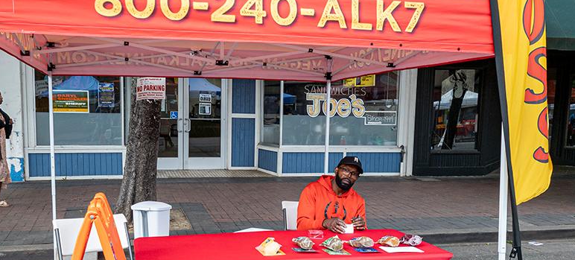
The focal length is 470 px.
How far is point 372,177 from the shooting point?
10466 mm

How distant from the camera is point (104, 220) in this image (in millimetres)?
2439

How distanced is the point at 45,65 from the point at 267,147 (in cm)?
603

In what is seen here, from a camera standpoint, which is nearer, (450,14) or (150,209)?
(450,14)

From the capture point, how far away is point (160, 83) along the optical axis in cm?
540

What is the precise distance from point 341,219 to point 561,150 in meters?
11.7

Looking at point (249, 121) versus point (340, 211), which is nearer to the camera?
point (340, 211)

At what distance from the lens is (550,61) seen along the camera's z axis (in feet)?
42.9

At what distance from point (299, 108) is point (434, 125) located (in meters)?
3.25

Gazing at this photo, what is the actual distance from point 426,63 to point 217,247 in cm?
259

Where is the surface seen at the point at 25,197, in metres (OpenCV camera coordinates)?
(-4.17, 1.08, 7.30)

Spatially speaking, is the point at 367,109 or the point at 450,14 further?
the point at 367,109

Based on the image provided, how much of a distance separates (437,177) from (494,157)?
7.38 feet

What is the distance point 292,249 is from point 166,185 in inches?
241

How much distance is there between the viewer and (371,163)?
10.6 m

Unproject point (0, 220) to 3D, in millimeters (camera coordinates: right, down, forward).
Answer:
(-3761, 1190, 5980)

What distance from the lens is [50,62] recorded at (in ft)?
15.4

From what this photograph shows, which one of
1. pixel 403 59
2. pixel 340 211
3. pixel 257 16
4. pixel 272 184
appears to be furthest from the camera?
pixel 272 184

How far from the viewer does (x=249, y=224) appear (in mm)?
6382

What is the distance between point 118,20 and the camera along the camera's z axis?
2557 millimetres

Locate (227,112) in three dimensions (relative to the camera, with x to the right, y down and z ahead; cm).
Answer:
(-132, -39, 1027)

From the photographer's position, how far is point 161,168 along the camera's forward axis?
33.0 ft

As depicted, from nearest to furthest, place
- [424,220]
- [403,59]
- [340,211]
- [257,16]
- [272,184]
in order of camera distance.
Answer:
[257,16] < [340,211] < [403,59] < [424,220] < [272,184]
